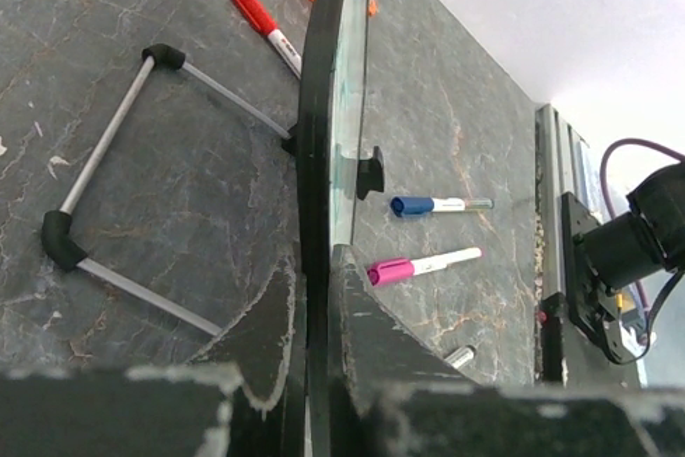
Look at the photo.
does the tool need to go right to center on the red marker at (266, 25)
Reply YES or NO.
NO
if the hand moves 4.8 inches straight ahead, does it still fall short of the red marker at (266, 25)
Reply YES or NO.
YES
